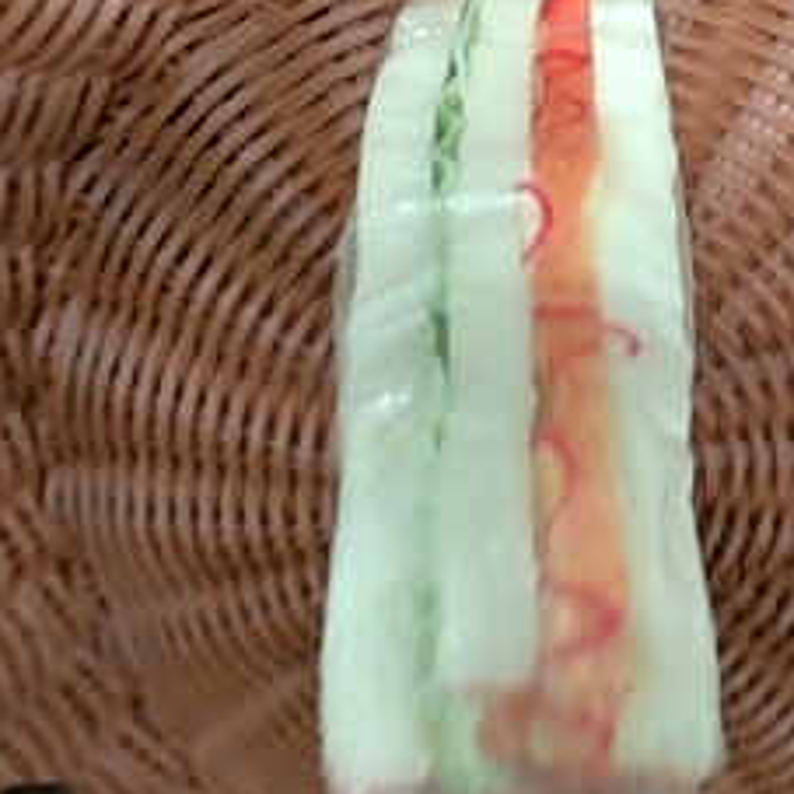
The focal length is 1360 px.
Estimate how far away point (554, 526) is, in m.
0.169
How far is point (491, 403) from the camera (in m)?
0.179
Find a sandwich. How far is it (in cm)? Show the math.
Location: (515, 431)
Opposite edges: (336, 442), (689, 416)
Apparent size = √((689 - 336)² + (442 - 416)²) = 354 px
Physical size ≈ 4.8 cm
Distance from the camera = focal length · physical size / apparent size = 1360 · 4.8 / 354 = 18.4 cm
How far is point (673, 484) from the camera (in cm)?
17.9
